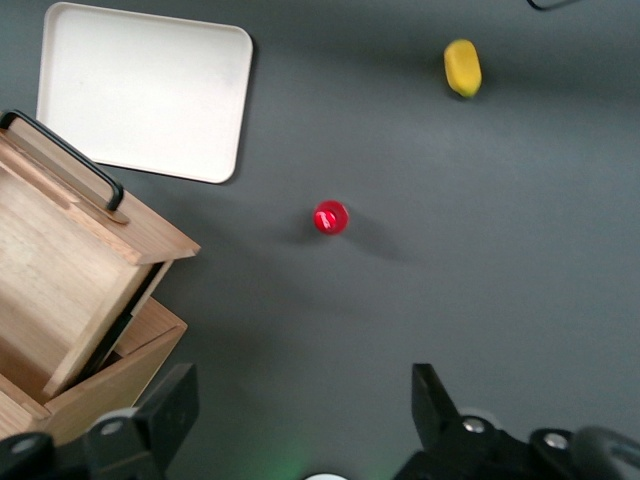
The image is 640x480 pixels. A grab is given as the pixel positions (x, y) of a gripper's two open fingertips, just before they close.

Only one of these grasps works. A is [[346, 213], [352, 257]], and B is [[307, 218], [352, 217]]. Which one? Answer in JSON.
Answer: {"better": "B", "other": "slips"}

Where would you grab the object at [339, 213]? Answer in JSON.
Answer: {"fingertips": [[320, 198], [343, 238]]}

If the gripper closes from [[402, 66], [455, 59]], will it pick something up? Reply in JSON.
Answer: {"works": false, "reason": "finger_hits_object"}

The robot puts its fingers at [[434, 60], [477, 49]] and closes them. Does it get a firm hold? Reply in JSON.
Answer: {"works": true}

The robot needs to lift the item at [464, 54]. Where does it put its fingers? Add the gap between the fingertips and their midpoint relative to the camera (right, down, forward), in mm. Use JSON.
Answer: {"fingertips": [[437, 83], [482, 62]], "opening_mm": 76, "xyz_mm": [217, -269, 613]}

